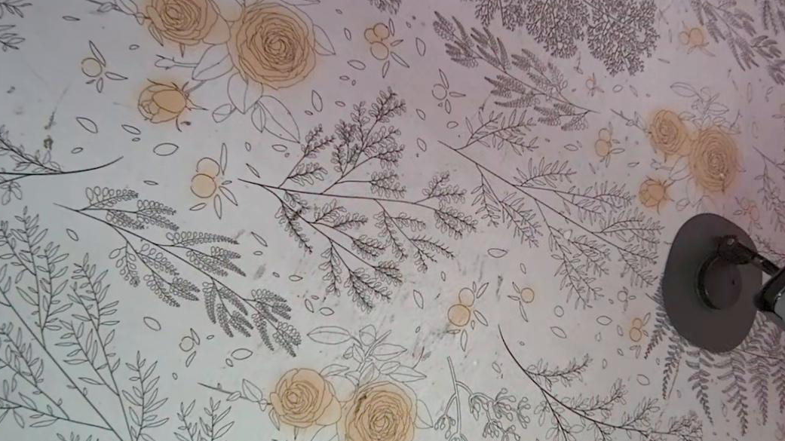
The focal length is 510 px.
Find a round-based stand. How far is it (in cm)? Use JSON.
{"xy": [709, 287], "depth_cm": 31.8}
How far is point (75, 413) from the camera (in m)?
0.210
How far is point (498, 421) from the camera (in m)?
0.273
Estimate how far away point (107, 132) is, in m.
0.217
